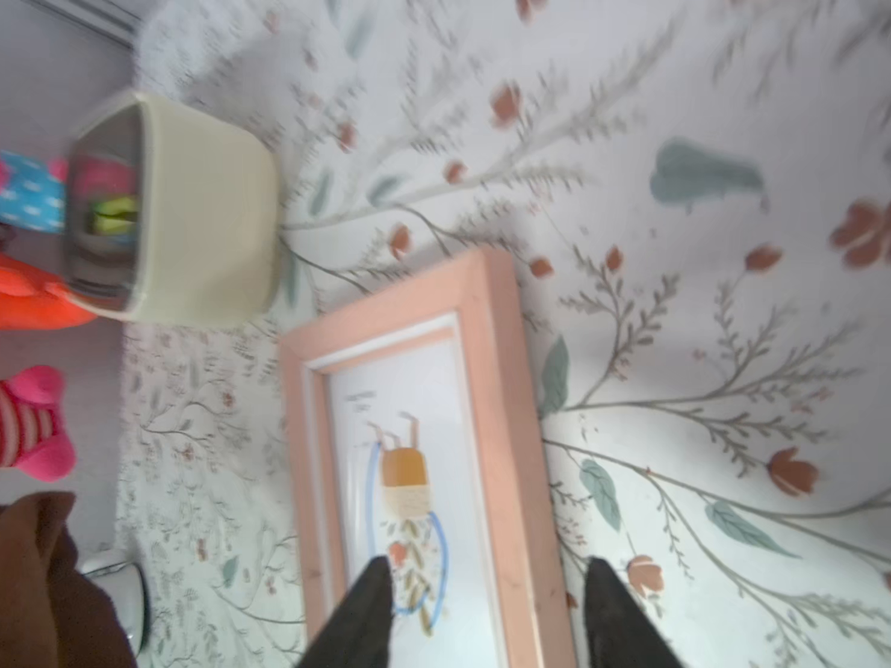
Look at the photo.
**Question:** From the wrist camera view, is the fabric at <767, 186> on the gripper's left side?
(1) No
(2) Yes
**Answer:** (1)

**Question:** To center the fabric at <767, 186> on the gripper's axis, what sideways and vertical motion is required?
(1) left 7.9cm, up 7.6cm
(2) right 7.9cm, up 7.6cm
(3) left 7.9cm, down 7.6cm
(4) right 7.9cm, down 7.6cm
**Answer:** (2)

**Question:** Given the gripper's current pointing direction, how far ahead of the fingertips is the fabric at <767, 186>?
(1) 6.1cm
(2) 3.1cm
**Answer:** (1)

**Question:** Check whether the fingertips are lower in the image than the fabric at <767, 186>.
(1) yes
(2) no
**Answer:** (1)

